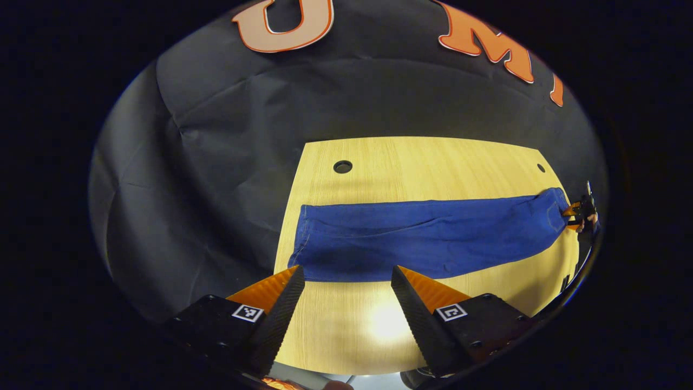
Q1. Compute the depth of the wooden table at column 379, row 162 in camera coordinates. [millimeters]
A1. 458

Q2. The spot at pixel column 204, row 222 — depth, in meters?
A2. 0.465

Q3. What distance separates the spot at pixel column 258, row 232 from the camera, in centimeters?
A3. 70.8

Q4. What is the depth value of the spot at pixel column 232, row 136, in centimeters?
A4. 40.6

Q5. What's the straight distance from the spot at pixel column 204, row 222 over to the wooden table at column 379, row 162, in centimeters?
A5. 63.5

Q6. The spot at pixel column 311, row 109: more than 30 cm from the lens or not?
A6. Yes.

